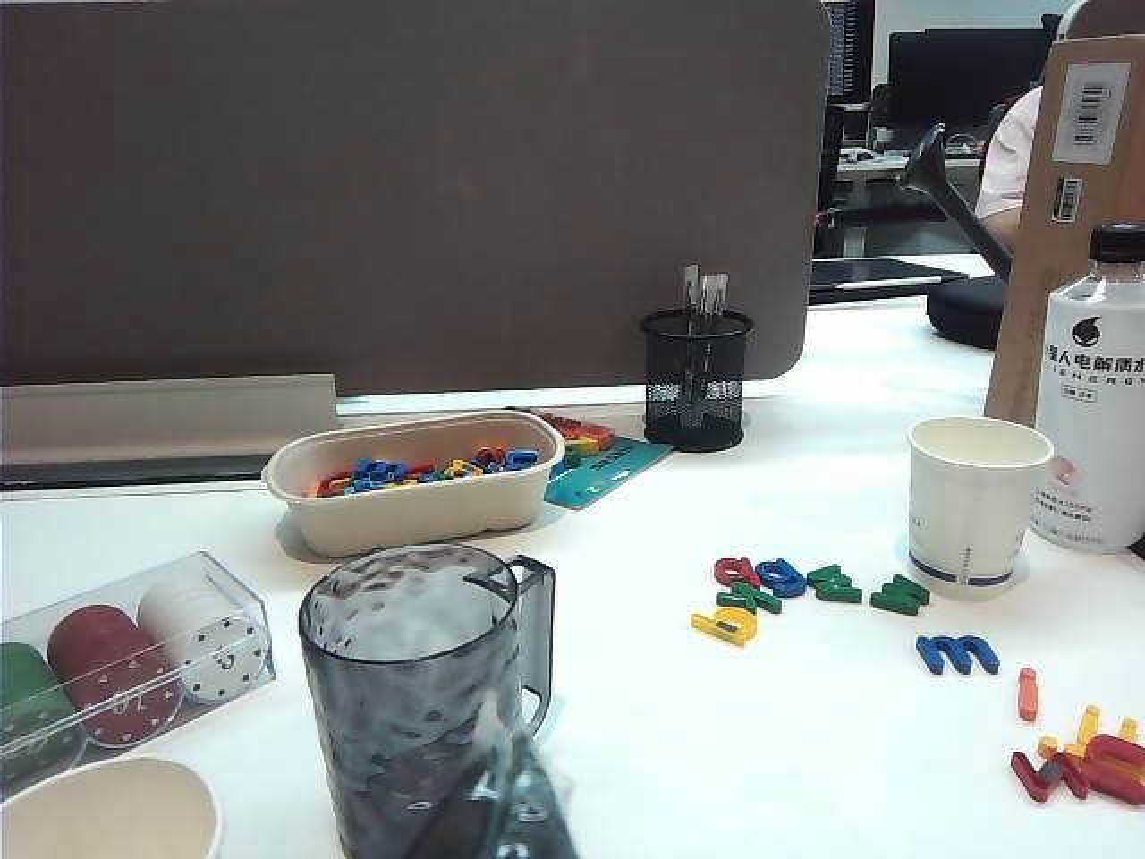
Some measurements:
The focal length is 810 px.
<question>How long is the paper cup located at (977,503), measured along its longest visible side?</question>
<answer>3.8 inches</answer>
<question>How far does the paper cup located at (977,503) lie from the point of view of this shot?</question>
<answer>16.6 inches</answer>
